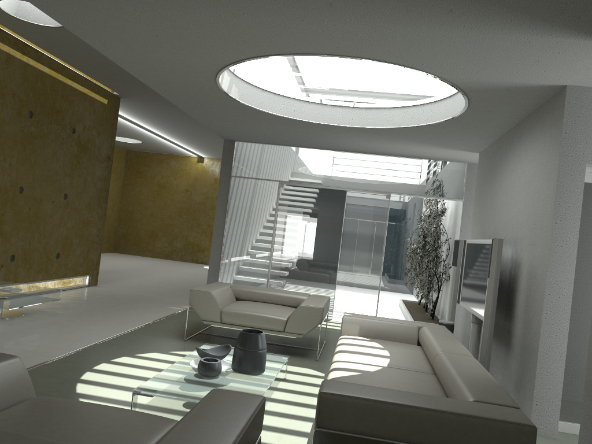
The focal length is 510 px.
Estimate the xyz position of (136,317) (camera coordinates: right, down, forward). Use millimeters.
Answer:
(-2053, 1221, 6584)

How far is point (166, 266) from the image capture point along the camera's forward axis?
13.8 m

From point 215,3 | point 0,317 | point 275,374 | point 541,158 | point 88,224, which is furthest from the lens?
point 88,224

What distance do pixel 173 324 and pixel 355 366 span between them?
11.1ft

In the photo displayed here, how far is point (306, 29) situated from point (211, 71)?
1.50 m

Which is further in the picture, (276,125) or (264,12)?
(276,125)

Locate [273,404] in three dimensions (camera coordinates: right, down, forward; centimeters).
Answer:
(-17, 139, 389)

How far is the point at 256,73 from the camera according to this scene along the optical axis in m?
5.54

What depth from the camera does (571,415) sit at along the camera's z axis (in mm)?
4041

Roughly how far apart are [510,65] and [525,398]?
259 cm

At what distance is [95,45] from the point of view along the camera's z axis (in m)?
4.35

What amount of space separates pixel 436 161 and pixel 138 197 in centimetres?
1090

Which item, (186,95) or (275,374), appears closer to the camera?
(275,374)

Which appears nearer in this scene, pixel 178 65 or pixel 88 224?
pixel 178 65

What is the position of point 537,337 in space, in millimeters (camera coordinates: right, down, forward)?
(1879, 896, 3981)

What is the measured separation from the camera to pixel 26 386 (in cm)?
243

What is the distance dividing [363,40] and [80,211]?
6.12 metres

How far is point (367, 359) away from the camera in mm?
3912

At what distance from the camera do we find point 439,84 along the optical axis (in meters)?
5.19

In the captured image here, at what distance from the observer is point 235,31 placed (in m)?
3.68

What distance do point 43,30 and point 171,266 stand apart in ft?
28.9

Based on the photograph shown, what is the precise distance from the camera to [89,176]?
327 inches

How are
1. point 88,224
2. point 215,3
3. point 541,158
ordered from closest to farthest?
point 215,3
point 541,158
point 88,224
